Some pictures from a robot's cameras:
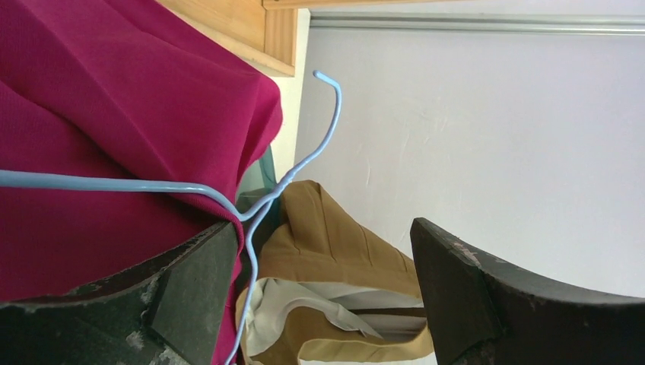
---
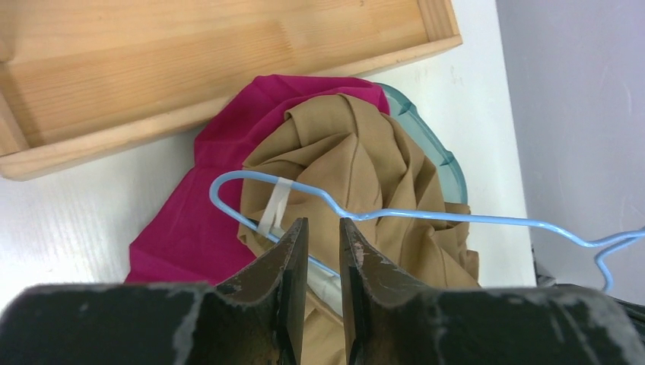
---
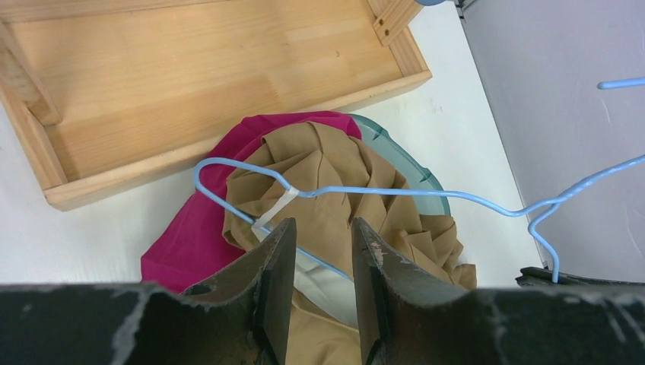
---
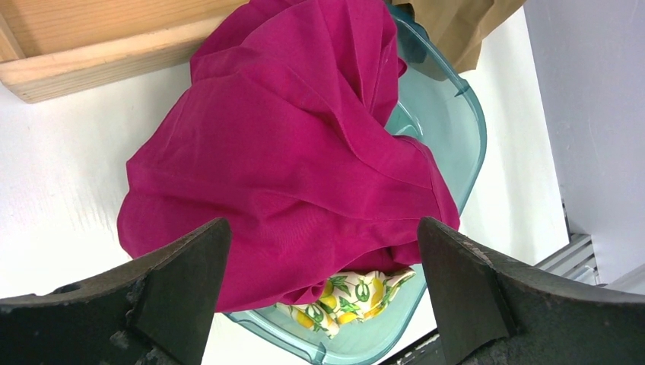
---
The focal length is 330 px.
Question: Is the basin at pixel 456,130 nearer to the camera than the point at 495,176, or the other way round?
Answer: That's the basin at pixel 456,130.

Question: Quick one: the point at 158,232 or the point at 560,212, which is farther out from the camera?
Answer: The point at 560,212 is further away.

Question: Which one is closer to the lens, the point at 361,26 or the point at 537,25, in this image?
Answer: It's the point at 361,26.

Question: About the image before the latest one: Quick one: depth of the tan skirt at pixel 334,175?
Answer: 33.4 cm, roughly.

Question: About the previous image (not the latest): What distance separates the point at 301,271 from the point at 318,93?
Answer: Somewhere around 35.9 cm.

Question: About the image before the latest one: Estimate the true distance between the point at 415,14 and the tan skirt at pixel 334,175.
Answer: Somewhere around 37.0 cm.

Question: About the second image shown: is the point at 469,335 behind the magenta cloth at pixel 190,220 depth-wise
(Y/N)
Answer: N

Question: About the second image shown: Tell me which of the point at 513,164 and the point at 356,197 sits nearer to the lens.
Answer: The point at 356,197.

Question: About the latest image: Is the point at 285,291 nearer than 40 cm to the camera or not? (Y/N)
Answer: Y

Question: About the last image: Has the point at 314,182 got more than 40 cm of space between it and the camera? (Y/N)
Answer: N

